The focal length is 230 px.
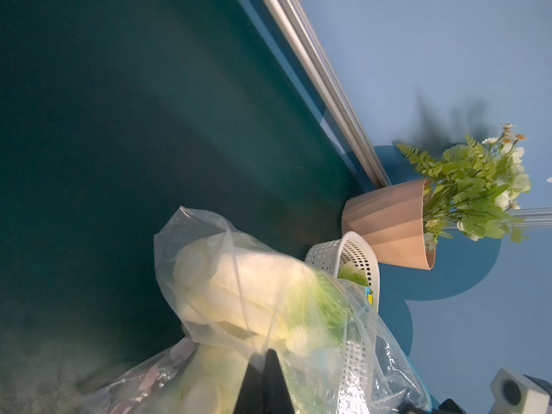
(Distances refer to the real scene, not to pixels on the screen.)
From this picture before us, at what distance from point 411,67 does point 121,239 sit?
1.605 feet

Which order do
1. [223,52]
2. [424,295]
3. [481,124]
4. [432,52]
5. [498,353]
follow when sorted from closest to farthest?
[223,52], [432,52], [481,124], [498,353], [424,295]

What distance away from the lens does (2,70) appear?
17.2cm

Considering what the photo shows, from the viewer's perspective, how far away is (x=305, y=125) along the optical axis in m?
0.501

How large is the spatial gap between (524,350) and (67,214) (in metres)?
0.950

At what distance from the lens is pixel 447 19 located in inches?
13.83

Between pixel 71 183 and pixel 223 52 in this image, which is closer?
pixel 71 183

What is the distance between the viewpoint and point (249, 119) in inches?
14.68

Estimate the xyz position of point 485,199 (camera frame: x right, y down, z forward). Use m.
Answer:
(0.376, -0.011, 0.445)

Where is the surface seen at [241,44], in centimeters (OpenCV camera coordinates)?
(-5.5, -23.1, 37.0)

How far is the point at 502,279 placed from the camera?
26.03 inches

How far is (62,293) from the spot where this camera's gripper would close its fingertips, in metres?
0.200

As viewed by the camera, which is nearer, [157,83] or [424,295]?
[157,83]

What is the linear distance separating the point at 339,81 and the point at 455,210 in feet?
1.116

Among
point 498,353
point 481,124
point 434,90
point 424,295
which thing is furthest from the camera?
point 424,295

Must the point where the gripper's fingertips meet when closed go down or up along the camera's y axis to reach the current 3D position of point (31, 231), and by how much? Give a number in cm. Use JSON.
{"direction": "up", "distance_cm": 3.9}

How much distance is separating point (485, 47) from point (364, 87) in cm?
16.4

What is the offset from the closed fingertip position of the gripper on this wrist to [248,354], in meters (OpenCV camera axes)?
(-0.009, 0.017, 0.027)

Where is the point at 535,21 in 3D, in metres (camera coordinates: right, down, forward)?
(0.330, -0.221, 0.337)

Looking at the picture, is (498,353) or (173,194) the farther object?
(498,353)

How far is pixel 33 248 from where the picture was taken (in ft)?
0.566

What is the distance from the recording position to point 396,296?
78.0 centimetres

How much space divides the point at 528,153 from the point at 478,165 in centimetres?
18.5

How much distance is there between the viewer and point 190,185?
28.4 cm

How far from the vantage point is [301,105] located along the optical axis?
1.608 ft

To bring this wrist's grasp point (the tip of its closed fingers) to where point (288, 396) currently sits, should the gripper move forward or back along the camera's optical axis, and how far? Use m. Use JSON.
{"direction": "back", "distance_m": 0.025}

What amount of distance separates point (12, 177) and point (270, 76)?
370 millimetres
